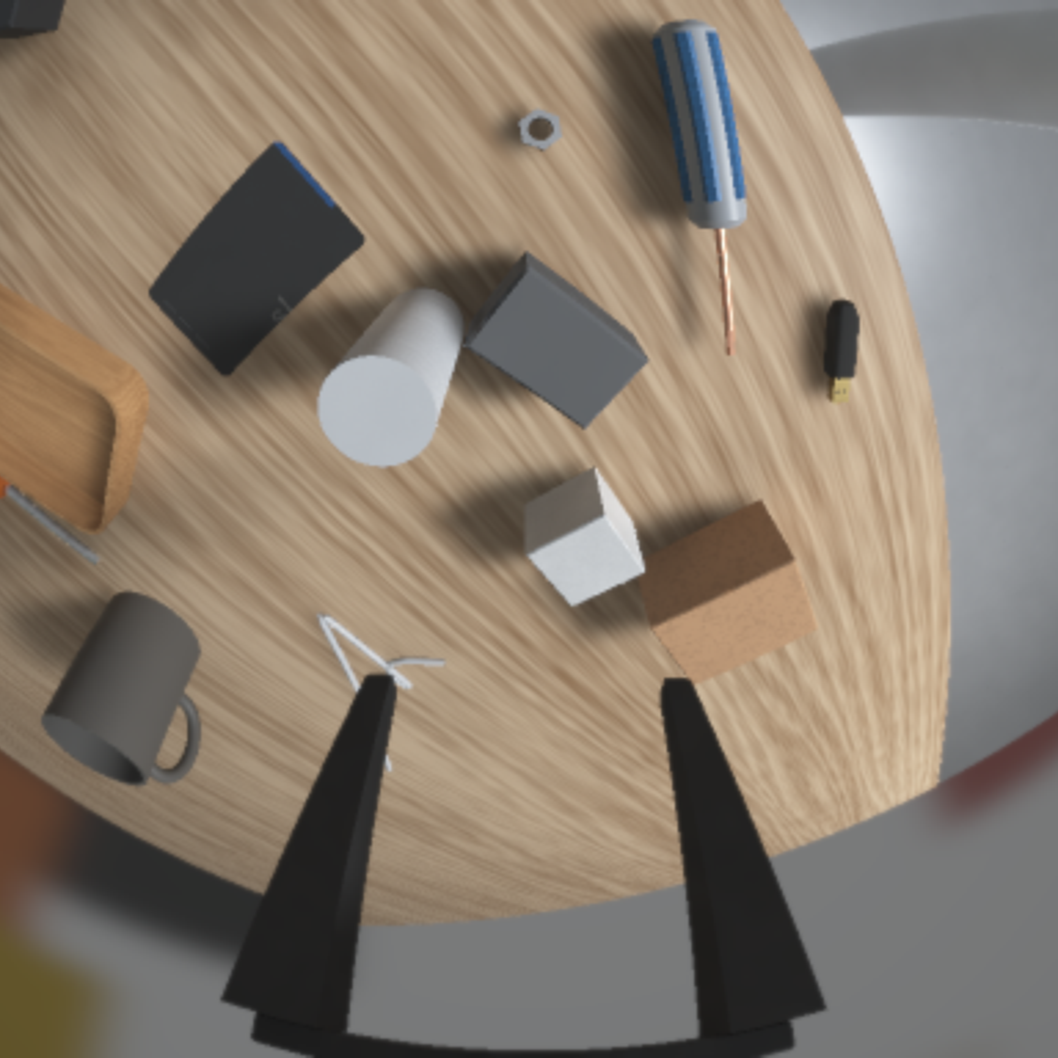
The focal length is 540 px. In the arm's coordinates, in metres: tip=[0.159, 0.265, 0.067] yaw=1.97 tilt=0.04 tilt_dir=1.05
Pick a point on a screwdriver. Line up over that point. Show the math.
Screwdriver: at (703, 136)
Going straight down, the gripper lands at: (524, 445)
Error right in the picture ≈ 0.054 m
Error up in the picture ≈ 0.125 m
Picture right, in the arm's axes = (cos(yaw), sin(yaw)) = (cos(1.97), sin(1.97)) = (-0.389, 0.921)
Picture up, in the arm's axes = (-sin(yaw), cos(yaw)) = (-0.921, -0.389)
Move = error right × picture right + error up × picture up = 0.054 × (-0.389, 0.921) + 0.125 × (-0.921, -0.389) = (-0.136, 0.001) m
Goal = tip + move = (0.159, 0.265) + (-0.136, 0.001) = (0.023, 0.266) m
Length of the move = √((-0.136)² + 0.001²) = 0.136 m
Lined up to begin with (within 0.02 m)? 0.136 ≥ 0.02, so no
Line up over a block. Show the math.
Block: at (582, 538)
Going straight down, the gripper lands at: (524, 445)
Error right in the picture ≈ 0.022 m
Error up in the picture ≈ -0.021 m
Picture right, in the arm's axes = (cos(yaw), sin(yaw)) = (cos(1.97), sin(1.97)) = (-0.389, 0.921)
Picture up, in the arm's axes = (-sin(yaw), cos(yaw)) = (-0.921, -0.389)
Move = error right × picture right + error up × picture up = 0.022 × (-0.389, 0.921) + (-0.021) × (-0.921, -0.389) = (0.011, 0.028) m
Goal = tip + move = (0.159, 0.265) + (0.011, 0.028) = (0.170, 0.293) m
Length of the move = √(0.011² + 0.028²) = 0.030 m
Lined up to begin with (within 0.02 m)? 0.030 ≥ 0.02, so no
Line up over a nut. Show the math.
Nut: at (546, 117)
Going straight down, the gripper lands at: (524, 445)
Error right in the picture ≈ 0.006 m
Error up in the picture ≈ 0.129 m
Picture right, in the arm's axes = (cos(yaw), sin(yaw)) = (cos(1.97), sin(1.97)) = (-0.389, 0.921)
Picture up, in the arm's axes = (-sin(yaw), cos(yaw)) = (-0.921, -0.389)
Move = error right × picture right + error up × picture up = 0.006 × (-0.389, 0.921) + 0.129 × (-0.921, -0.389) = (-0.121, -0.045) m
Goal = tip + move = (0.159, 0.265) + (-0.121, -0.045) = (0.038, 0.220) m
Length of the move = √((-0.121)² + (-0.045)²) = 0.129 m
Lined up to begin with (within 0.02 m)? 0.129 ≥ 0.02, so no
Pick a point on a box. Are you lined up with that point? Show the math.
Box: at (725, 593)
Going straight down, the gripper lands at: (524, 445)
Error right in the picture ≈ 0.084 m
Error up in the picture ≈ -0.044 m
Picture right, in the arm's axes = (cos(yaw), sin(yaw)) = (cos(1.97), sin(1.97)) = (-0.389, 0.921)
Picture up, in the arm's axes = (-sin(yaw), cos(yaw)) = (-0.921, -0.389)
Move = error right × picture right + error up × picture up = 0.084 × (-0.389, 0.921) + (-0.044) × (-0.921, -0.389) = (0.008, 0.094) m
Goal = tip + move = (0.159, 0.265) + (0.008, 0.094) = (0.167, 0.359) m
Length of the move = √(0.008² + 0.094²) = 0.094 m
Lined up (within 0.02 m)? 0.094 ≥ 0.02, so no
